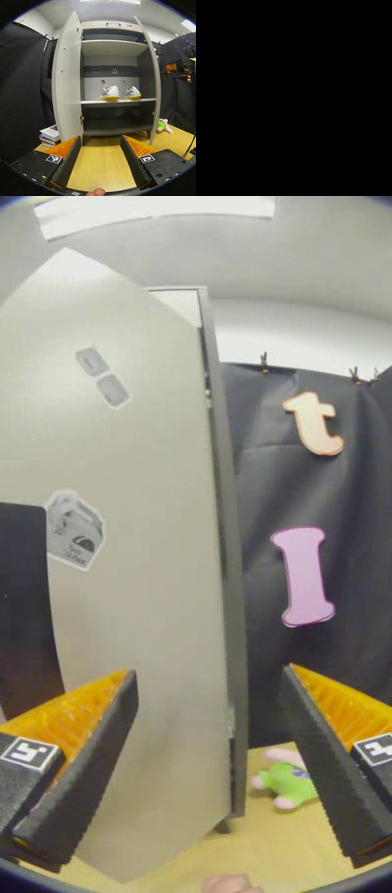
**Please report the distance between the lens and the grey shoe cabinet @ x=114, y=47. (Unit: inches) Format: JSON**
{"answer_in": 22.1}

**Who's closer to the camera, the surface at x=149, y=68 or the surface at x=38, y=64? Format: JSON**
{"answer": "surface at x=149, y=68"}

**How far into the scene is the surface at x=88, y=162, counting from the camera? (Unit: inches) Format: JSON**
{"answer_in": 13.1}

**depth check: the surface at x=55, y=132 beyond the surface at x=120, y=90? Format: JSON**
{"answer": false}

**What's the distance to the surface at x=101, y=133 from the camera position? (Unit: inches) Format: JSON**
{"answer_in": 18.3}

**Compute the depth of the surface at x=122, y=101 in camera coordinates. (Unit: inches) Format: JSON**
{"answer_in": 18.5}

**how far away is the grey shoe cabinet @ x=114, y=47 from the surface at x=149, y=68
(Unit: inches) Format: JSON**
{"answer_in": 12.5}

